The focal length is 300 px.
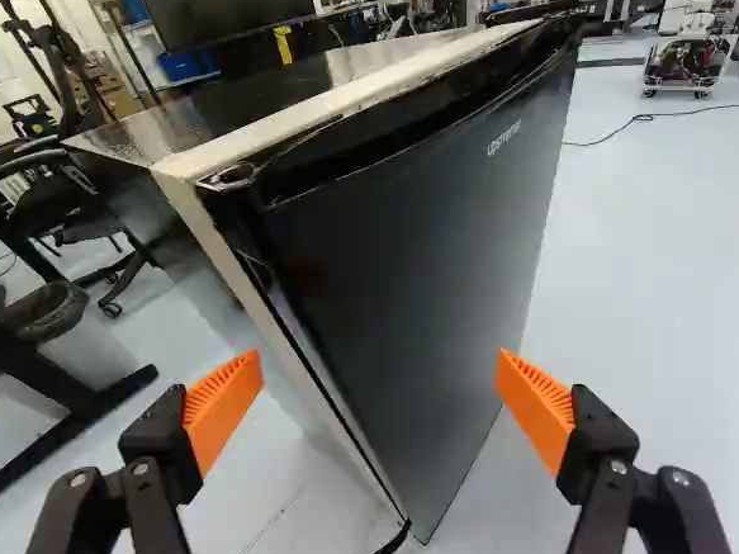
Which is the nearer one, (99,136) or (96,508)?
(96,508)

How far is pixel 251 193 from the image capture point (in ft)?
0.39

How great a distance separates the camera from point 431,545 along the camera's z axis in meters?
0.60

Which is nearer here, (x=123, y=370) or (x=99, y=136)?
(x=99, y=136)

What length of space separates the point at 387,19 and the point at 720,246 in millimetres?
6169

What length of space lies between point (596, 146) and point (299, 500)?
7.633 feet

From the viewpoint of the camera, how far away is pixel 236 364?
0.521 feet

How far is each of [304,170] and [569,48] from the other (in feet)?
1.24

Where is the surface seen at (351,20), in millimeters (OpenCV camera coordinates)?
(-306, -4501, 5447)

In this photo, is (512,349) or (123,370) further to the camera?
(123,370)

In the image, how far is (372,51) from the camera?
1.292 feet

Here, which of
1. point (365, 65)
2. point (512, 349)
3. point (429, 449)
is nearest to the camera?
point (365, 65)

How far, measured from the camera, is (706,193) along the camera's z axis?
1.29 m

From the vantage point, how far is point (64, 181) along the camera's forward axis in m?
1.15

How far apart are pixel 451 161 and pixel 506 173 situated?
11.6cm

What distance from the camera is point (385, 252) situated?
19.0 cm

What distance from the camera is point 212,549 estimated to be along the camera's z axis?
2.211 ft

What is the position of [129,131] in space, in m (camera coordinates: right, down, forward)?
(-0.213, -0.130, 0.279)

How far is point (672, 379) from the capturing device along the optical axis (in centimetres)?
73.6

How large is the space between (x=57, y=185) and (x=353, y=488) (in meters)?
1.47

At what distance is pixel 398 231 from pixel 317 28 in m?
4.61

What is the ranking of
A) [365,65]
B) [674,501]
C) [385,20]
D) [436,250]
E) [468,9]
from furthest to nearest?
[468,9] > [385,20] > [365,65] > [436,250] > [674,501]

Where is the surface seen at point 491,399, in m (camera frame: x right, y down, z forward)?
(0.258, 0.260, 0.624)
